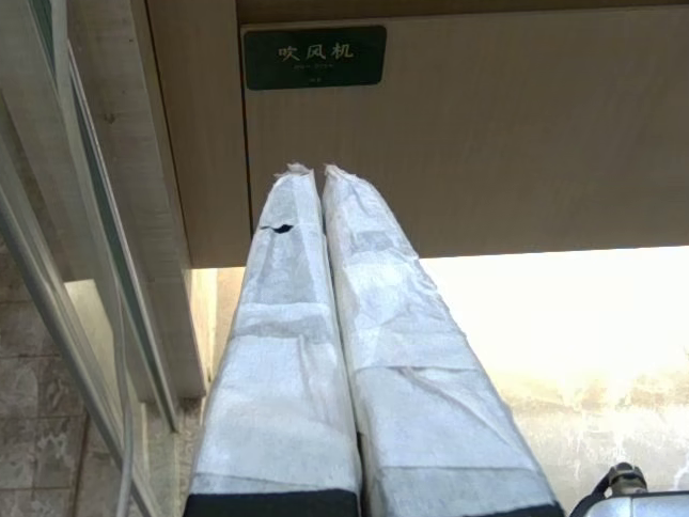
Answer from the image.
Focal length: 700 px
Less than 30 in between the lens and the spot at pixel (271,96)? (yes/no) yes
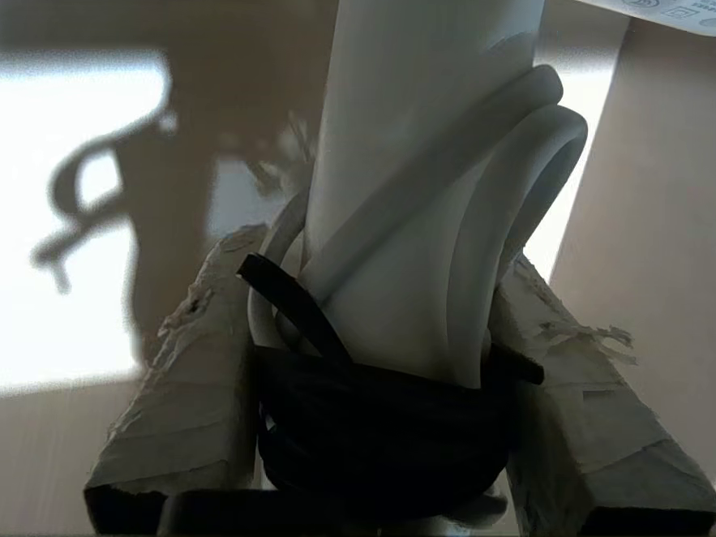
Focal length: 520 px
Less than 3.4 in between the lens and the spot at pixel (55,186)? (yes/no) no
